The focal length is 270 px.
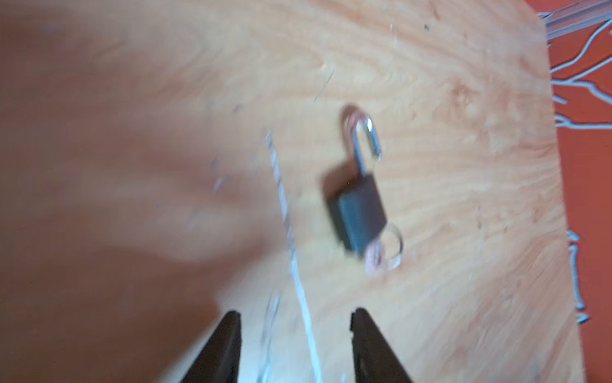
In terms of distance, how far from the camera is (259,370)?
0.115 metres

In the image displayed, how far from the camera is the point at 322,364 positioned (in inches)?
5.33

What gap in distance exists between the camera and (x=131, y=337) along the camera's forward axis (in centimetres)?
8.6

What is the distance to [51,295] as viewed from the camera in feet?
0.242

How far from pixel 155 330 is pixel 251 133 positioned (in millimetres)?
73

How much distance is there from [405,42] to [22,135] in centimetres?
20.6

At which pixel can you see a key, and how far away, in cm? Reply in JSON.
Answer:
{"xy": [388, 247], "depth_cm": 17.0}

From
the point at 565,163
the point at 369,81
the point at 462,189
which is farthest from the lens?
the point at 565,163

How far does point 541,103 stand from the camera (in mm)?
419

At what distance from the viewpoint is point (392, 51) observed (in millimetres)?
179

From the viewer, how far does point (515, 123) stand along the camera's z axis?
33.4 cm

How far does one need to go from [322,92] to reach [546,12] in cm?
59.2

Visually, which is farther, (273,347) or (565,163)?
(565,163)

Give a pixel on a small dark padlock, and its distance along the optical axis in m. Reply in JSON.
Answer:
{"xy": [358, 211], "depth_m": 0.136}

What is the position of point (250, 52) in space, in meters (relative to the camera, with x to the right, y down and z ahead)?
(-0.024, -0.056, 0.112)

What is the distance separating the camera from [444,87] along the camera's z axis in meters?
0.224

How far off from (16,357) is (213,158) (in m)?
0.071

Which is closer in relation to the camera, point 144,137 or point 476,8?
point 144,137

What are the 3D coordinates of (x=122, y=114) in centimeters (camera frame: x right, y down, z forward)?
(-5.8, -2.3, 8.3)
